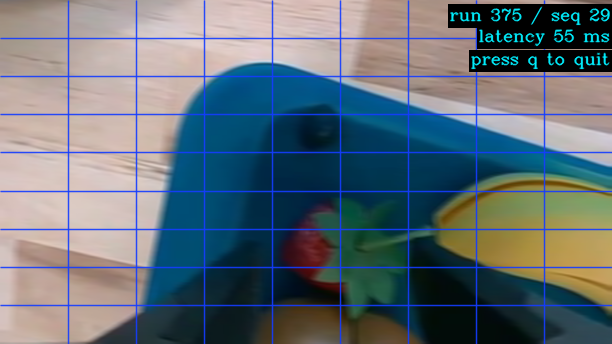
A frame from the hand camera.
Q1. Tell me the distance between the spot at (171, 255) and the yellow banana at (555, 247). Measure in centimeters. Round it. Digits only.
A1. 11

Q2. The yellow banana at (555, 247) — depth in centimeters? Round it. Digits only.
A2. 13

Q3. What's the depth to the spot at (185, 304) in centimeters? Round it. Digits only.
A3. 7

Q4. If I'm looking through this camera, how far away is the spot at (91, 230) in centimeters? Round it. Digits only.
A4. 17

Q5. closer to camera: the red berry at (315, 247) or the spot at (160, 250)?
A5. spot at (160, 250)

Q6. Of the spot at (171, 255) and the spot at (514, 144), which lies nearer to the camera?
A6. spot at (171, 255)

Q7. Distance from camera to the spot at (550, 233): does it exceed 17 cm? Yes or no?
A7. no

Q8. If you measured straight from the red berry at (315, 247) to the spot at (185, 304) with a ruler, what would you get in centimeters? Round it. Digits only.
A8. 7

